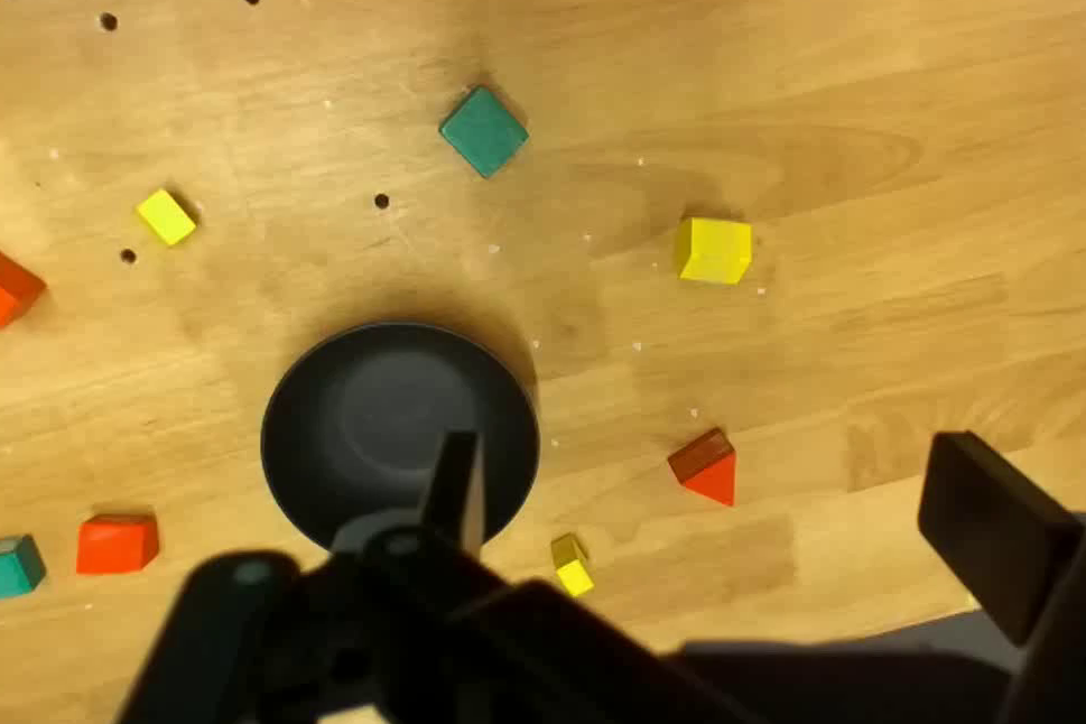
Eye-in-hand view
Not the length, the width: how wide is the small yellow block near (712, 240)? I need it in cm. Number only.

4.8

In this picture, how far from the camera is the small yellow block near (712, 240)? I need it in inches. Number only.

20.5

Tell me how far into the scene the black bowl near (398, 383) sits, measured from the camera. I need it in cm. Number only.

56.1

